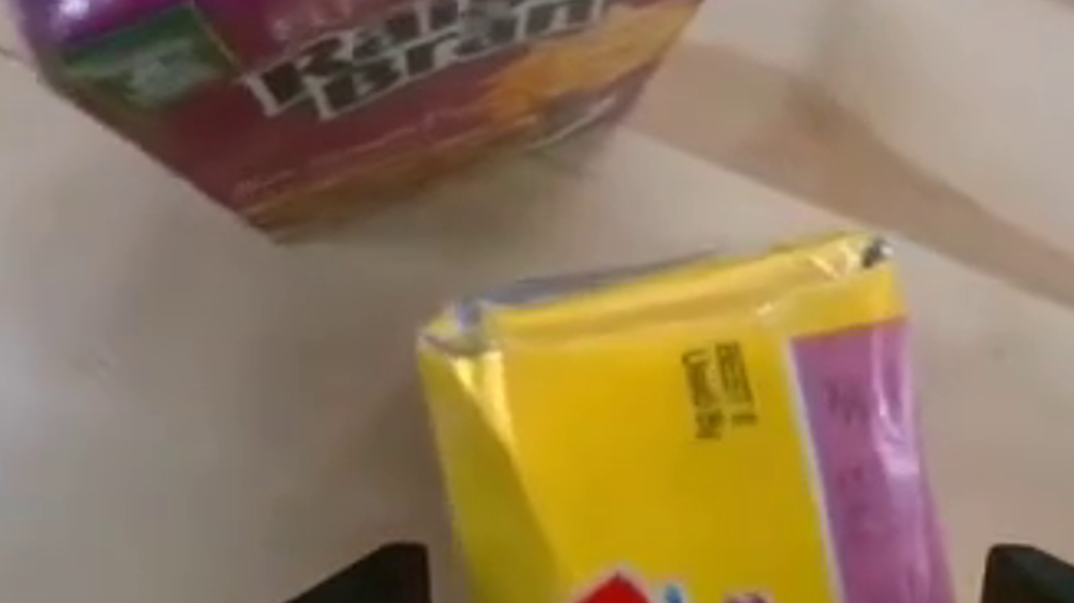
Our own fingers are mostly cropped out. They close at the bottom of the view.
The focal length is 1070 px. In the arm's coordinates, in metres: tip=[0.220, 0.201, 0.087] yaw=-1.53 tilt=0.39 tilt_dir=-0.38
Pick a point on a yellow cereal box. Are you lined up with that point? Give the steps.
Yellow cereal box: pixel (700, 601)
Going straight down, the gripper lands at: (721, 597)
Offset right in the picture ≈ -0.007 m
Offset up in the picture ≈ 0.002 m
Picture right, in the arm's axes = (cos(yaw), sin(yaw)) = (cos(-1.53), sin(-1.53)) = (0.041, -0.999)
Picture up, in the arm's axes = (-sin(yaw), cos(yaw)) = (0.999, 0.041)
Move = offset right · picture right + offset up · picture up = -0.007 · (0.041, -0.999) + 0.002 · (0.999, 0.041) = (0.002, 0.007) m
Target = tip + move = (0.220, 0.201) + (0.002, 0.007) = (0.222, 0.208) m
Distance to move = √(0.002² + 0.007²) = 0.007 m
Lined up (within 0.02 m)? 0.007 < 0.02, so yes
